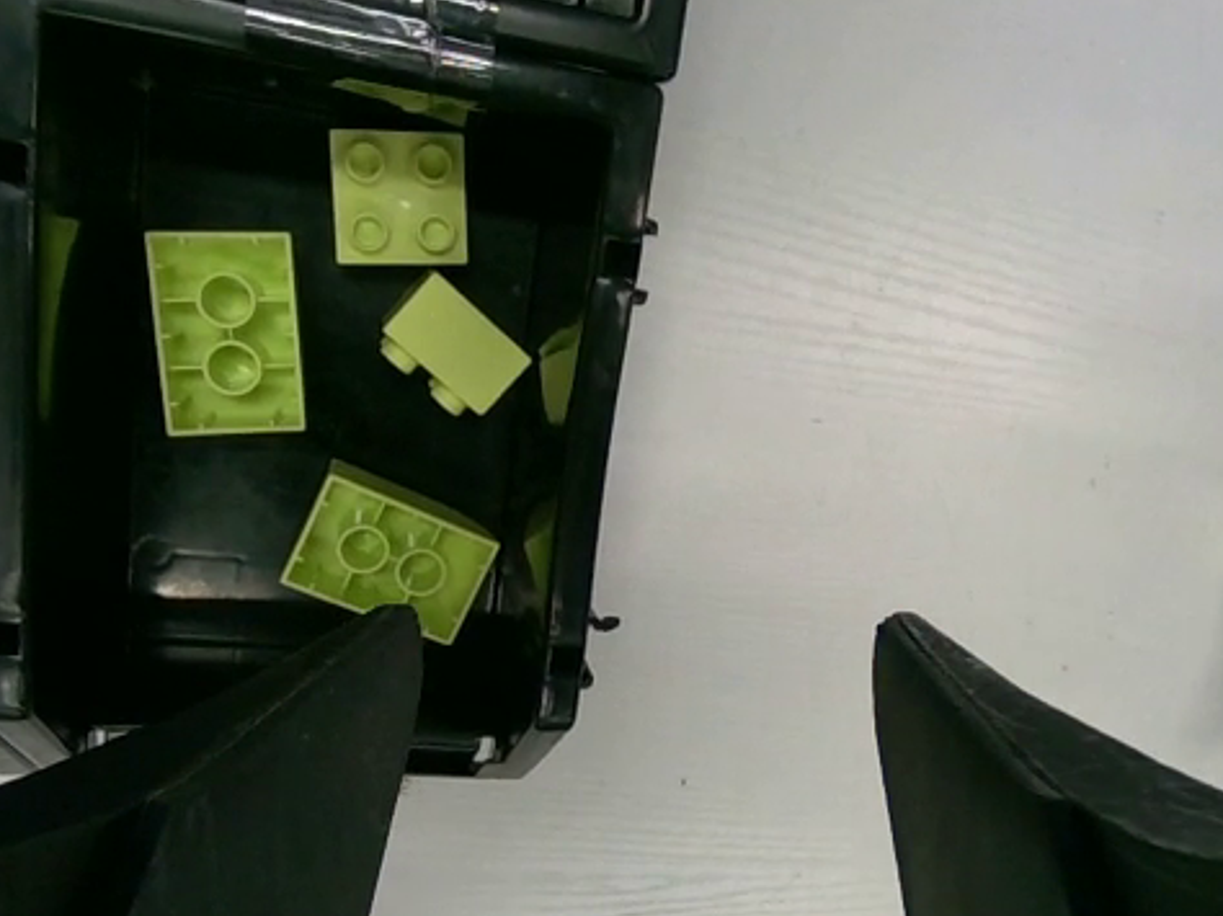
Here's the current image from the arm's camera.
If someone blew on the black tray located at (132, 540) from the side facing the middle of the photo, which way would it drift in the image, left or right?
left
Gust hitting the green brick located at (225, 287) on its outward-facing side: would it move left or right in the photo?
right
